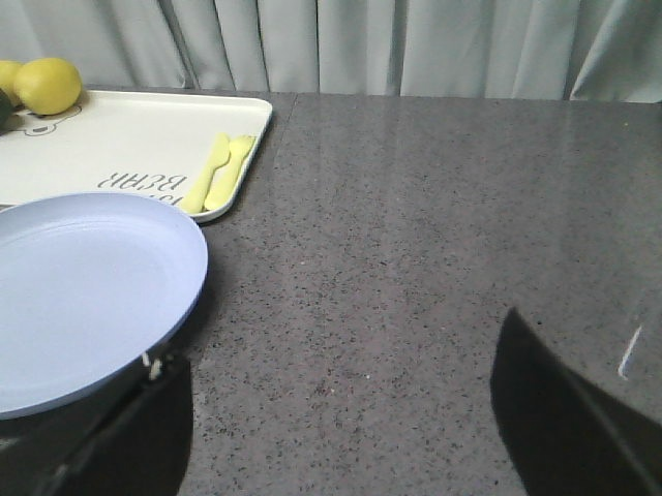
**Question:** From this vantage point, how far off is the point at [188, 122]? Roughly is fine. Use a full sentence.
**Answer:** The estimated depth of the point at [188, 122] from the camera is 63 centimeters.

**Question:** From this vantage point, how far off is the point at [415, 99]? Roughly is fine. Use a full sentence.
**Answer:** The estimated depth of the point at [415, 99] from the camera is 70 centimeters.

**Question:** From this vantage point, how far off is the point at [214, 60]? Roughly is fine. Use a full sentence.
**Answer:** The estimated depth of the point at [214, 60] from the camera is 70 centimeters.

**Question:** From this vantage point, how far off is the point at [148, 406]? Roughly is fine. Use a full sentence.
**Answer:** The estimated depth of the point at [148, 406] from the camera is 9 centimeters.

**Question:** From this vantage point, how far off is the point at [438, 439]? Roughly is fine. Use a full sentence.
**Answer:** The estimated depth of the point at [438, 439] from the camera is 30 centimeters.

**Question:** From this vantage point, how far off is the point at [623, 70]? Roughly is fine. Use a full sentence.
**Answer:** The estimated depth of the point at [623, 70] from the camera is 68 centimeters.

